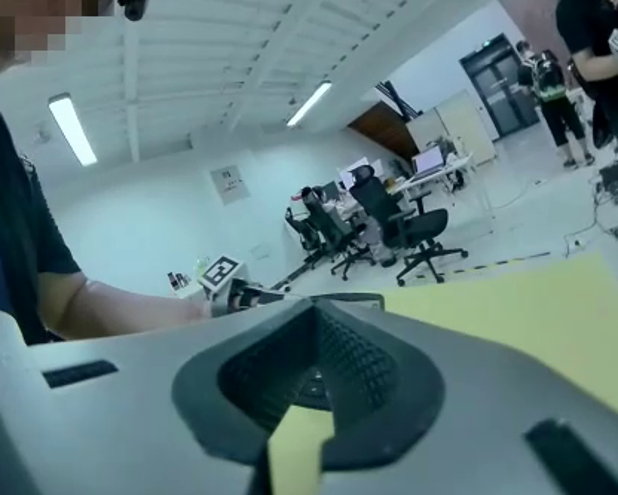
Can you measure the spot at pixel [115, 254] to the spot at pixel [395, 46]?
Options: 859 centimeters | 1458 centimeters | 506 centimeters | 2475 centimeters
506 centimeters
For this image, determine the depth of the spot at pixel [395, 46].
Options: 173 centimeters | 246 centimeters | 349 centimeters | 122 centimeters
246 centimeters
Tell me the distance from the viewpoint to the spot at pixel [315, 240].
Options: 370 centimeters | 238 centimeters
370 centimeters
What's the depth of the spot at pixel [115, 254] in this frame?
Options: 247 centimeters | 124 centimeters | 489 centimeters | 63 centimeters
247 centimeters
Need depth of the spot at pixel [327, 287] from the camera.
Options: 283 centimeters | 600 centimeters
283 centimeters
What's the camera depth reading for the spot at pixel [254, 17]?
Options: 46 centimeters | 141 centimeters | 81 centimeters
141 centimeters
